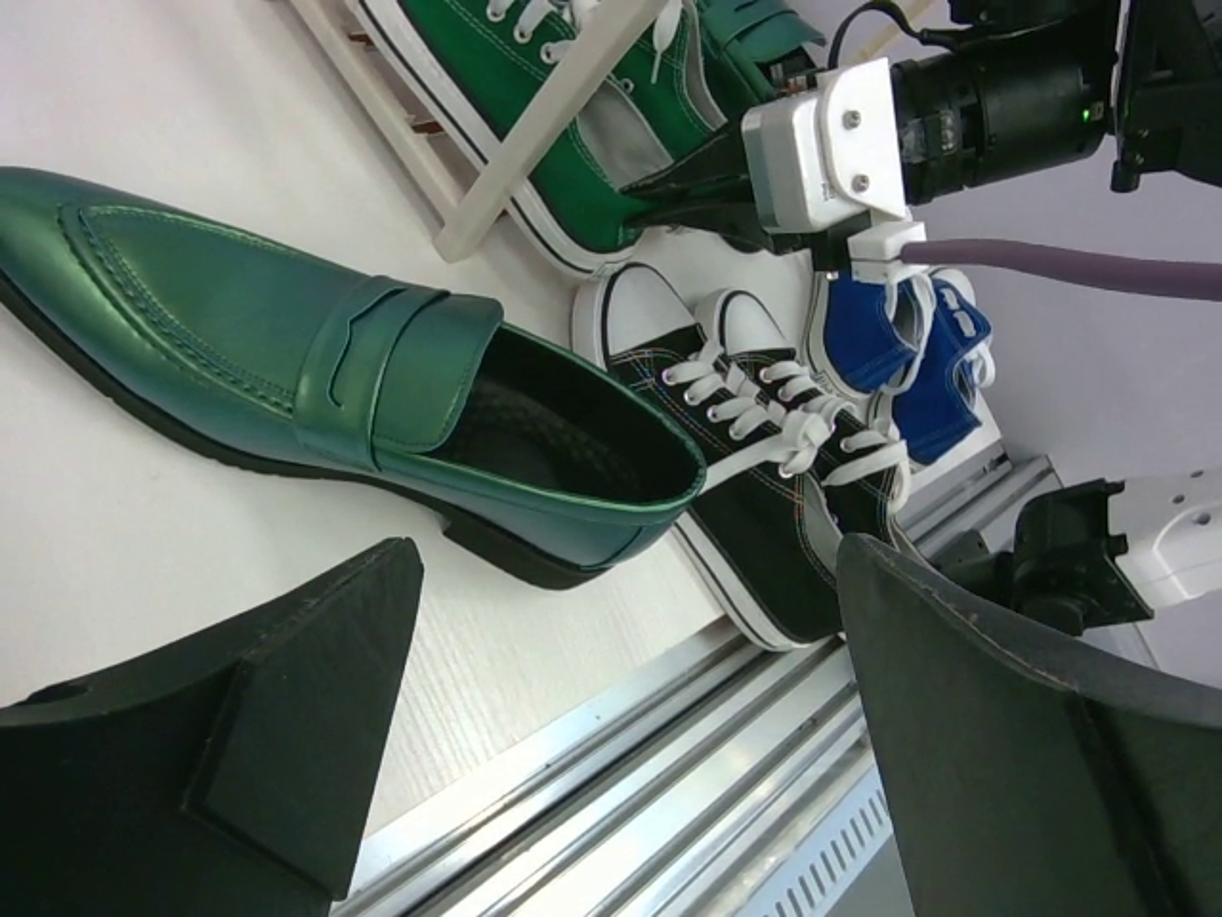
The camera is 32.8 centimeters above the table.
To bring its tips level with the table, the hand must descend 21.0 centimeters.
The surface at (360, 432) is 7.0 centimeters above the table.
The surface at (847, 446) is 6.8 centimeters above the table.
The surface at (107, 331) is 4.2 centimeters above the table.
